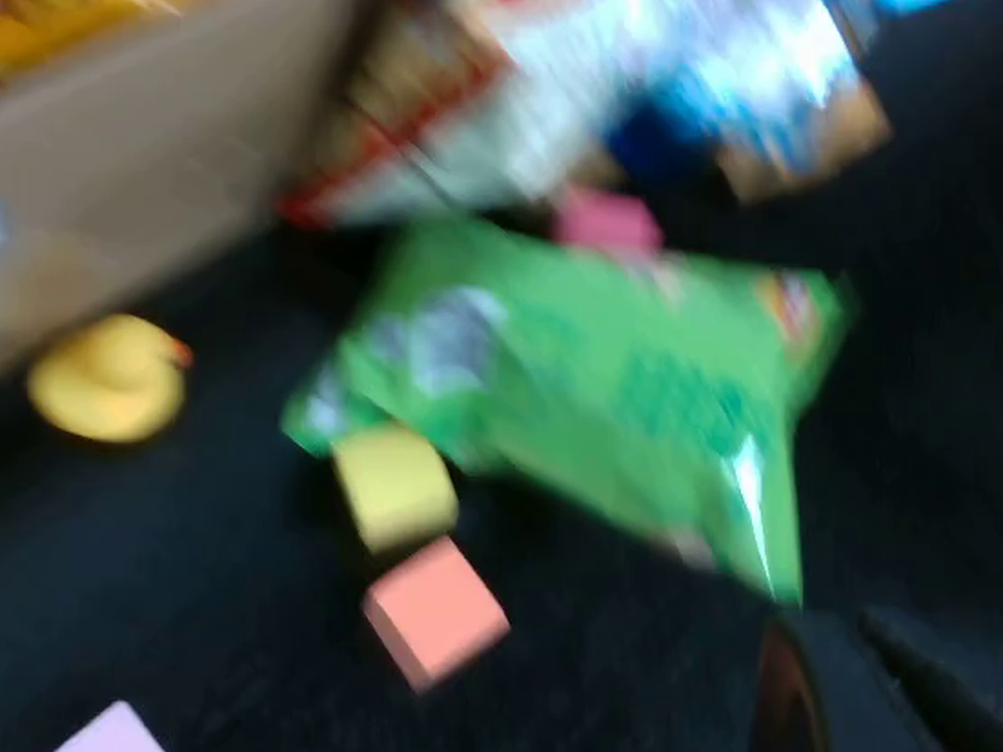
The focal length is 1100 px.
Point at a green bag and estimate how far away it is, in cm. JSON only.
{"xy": [619, 388], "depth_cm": 36.7}
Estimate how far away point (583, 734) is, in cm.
41.0
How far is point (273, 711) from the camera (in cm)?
40.1
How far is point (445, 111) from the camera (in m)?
0.41
